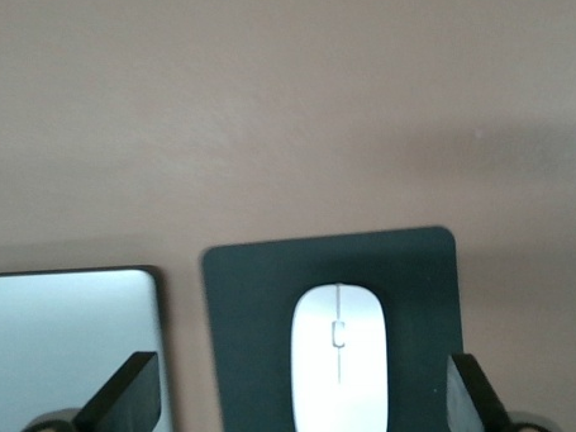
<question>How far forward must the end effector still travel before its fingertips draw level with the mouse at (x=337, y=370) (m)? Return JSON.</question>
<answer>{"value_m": 0.134}</answer>
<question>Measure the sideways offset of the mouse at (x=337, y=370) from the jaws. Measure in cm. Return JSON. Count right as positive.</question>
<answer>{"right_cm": 1.2}</answer>
